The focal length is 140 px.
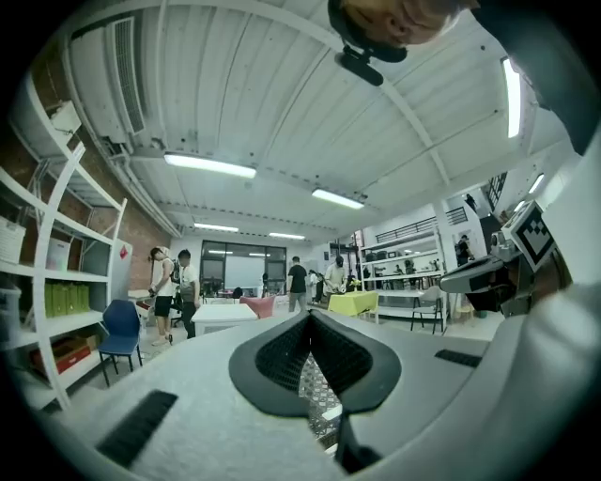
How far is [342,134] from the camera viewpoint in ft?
5.185

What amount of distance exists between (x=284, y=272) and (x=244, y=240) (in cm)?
199.4

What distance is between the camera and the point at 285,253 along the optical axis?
5.743 m

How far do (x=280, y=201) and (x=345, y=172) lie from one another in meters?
1.570

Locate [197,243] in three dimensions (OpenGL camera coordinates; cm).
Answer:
(-372.6, -11.0, -419.8)

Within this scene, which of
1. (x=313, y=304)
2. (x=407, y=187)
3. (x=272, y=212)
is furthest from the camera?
(x=313, y=304)

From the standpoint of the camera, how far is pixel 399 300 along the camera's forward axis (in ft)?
10.825

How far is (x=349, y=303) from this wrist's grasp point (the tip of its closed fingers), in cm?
260.1

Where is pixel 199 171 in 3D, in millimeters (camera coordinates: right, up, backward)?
(-1817, 1184, -1951)

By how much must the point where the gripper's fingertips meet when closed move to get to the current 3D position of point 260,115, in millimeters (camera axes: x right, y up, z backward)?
(-523, 1480, -1149)

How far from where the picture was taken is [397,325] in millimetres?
2350

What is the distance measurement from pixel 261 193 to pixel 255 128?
4.784 feet

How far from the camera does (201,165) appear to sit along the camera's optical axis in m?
1.410

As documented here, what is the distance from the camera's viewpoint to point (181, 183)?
2.130m

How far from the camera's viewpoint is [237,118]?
1252 millimetres

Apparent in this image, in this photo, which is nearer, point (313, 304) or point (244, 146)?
point (244, 146)

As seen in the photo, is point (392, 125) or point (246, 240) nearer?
point (392, 125)

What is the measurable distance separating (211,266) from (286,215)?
3260 millimetres

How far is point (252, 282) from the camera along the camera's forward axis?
501.5 centimetres

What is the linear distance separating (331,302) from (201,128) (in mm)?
3536

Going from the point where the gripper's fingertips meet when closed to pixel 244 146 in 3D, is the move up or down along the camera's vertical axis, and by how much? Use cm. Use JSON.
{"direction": "up", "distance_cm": 135.7}

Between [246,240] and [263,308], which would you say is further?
[246,240]

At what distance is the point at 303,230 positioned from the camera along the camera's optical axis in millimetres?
4757

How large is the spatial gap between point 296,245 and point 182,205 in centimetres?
433.9

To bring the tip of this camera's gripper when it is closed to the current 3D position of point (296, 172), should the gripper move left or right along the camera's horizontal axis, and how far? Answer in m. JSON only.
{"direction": "left", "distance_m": 0.174}

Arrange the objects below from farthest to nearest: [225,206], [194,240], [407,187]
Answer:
[194,240] → [225,206] → [407,187]

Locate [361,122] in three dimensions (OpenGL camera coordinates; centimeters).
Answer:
(67.5, 145.2, -138.2)
